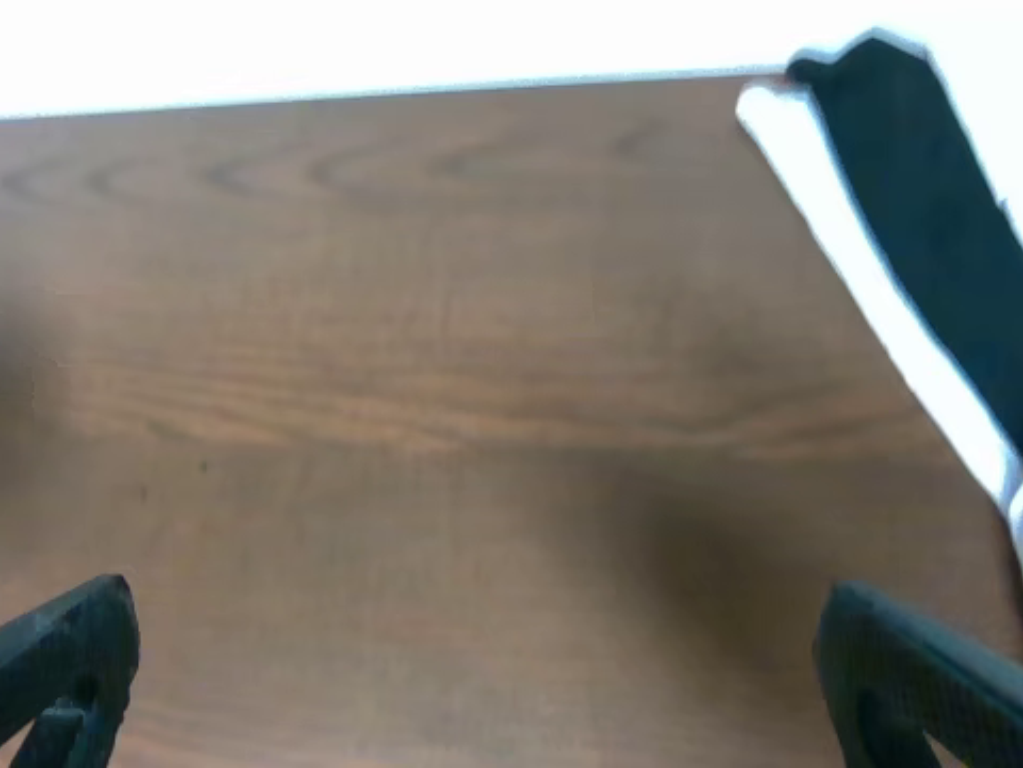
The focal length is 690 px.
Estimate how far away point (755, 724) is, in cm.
29.7
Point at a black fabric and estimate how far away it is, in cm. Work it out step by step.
Location: (964, 269)
Edge pixels: (894, 272), (1001, 210)
Apparent size = sqrt((1001 - 894)^2 + (272 - 210)^2) = 124 px
Actual size: about 7.0 cm
Depth = focal length * actual size / apparent size = 690 * 7.0 / 124 = 39.0 cm
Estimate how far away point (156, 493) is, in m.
0.402
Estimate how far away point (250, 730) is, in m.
0.322
